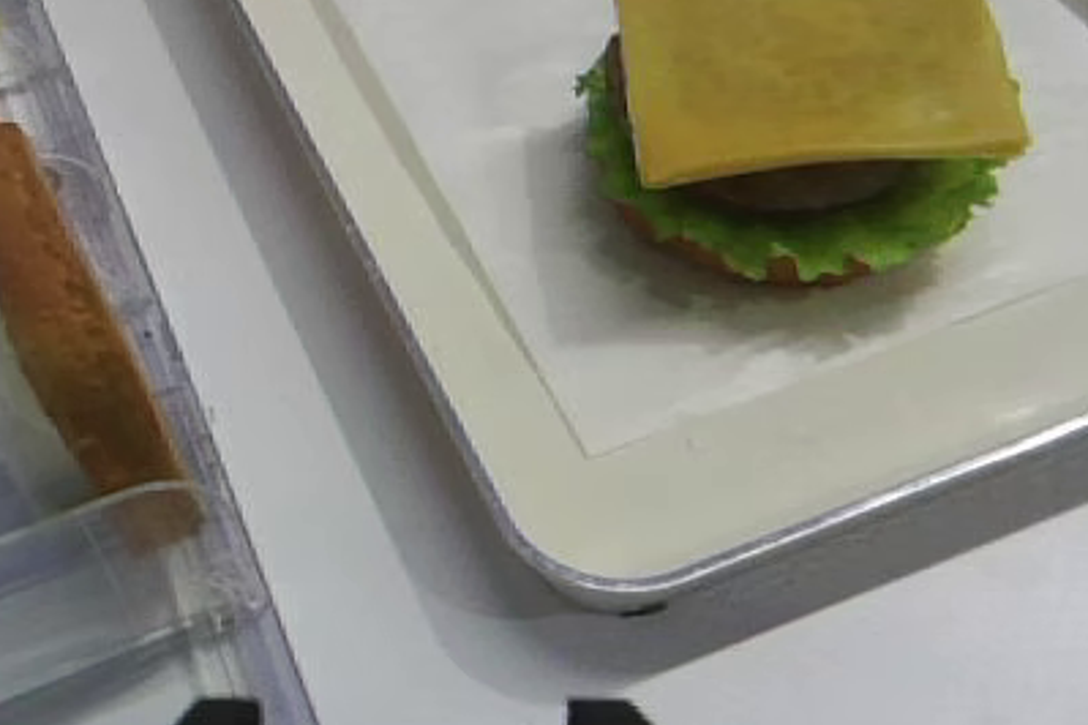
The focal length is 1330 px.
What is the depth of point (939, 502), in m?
0.32
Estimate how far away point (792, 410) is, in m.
0.34
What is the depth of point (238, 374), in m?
0.36
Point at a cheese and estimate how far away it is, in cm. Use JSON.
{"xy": [827, 50], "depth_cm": 33.9}
